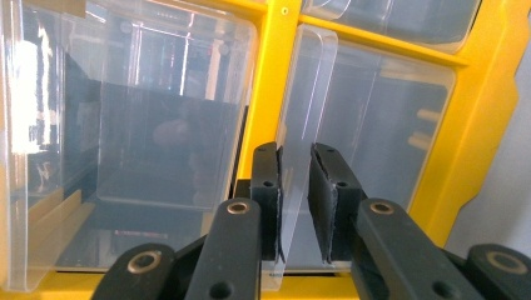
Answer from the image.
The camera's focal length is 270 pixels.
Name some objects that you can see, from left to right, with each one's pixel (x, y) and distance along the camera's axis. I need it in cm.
- clear plastic bin: [382, 111], 12.6 cm
- yellow plastic organizer frame: [477, 114], 11.8 cm

